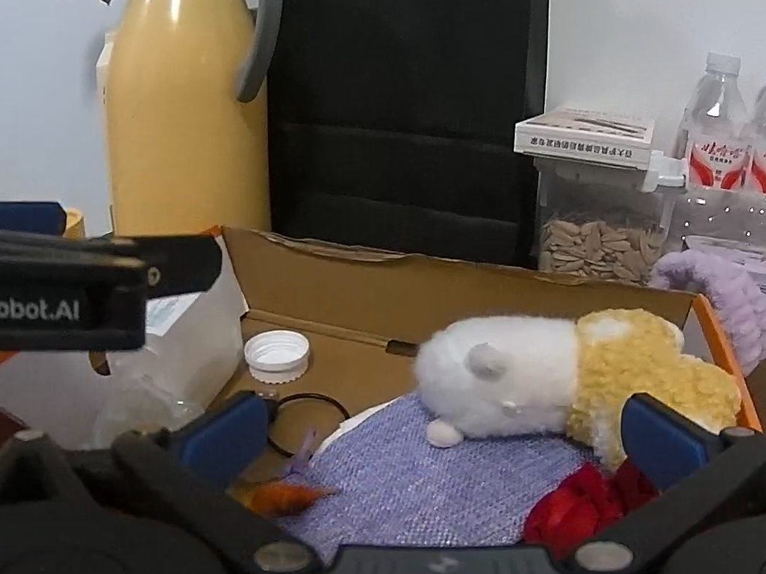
Would a 30 millimetres slot accommodate the white cap seen at <275, 353> widthwise?
No

Of the purple cloth seen at <437, 472> and the open cardboard box seen at <370, 281>, which sits deeper in the scene?
open cardboard box

